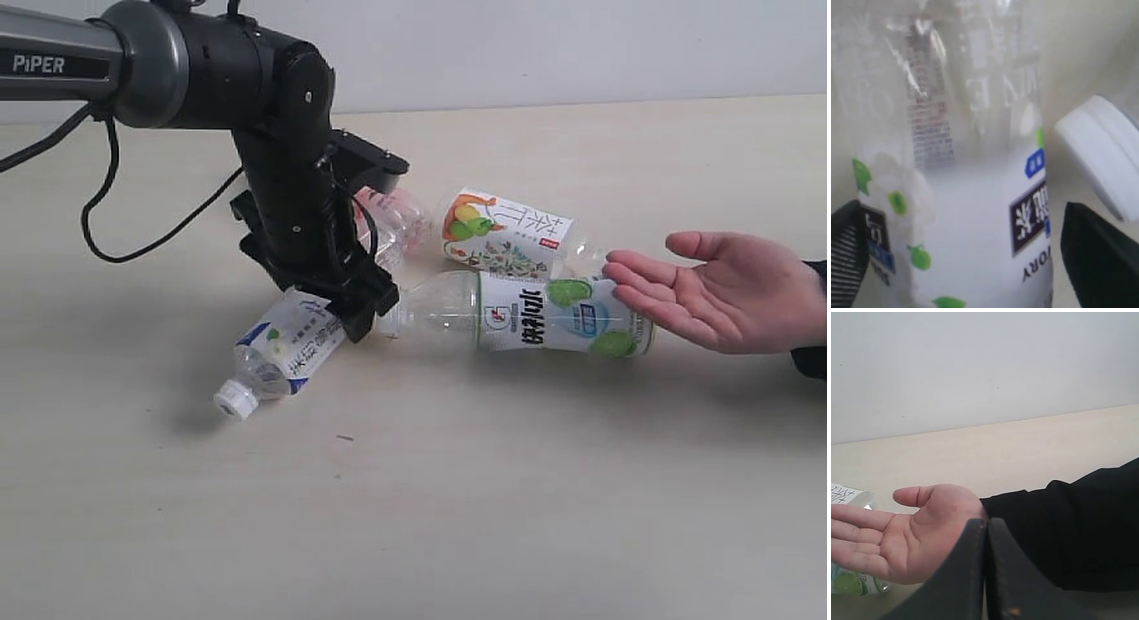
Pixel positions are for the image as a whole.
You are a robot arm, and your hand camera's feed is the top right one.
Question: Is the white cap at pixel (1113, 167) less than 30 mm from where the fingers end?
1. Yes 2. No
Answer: 2. No

